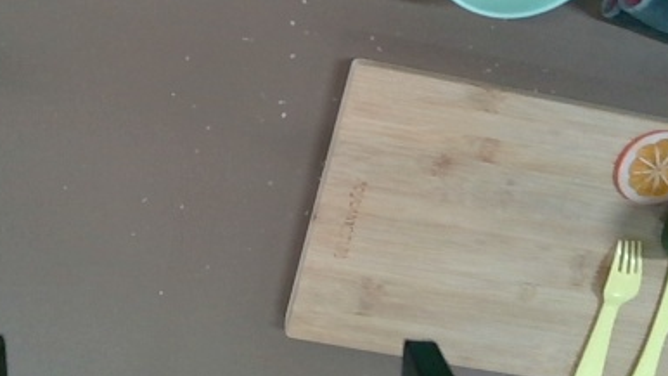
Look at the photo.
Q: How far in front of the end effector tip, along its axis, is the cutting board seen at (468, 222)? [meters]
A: Around 0.333 m
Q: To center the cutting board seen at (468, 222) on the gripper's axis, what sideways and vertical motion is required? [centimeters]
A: 17.4 cm to the right, 6.2 cm down
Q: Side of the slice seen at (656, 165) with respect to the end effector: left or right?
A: Right
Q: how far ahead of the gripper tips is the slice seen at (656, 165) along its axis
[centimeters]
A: Around 31.1 cm
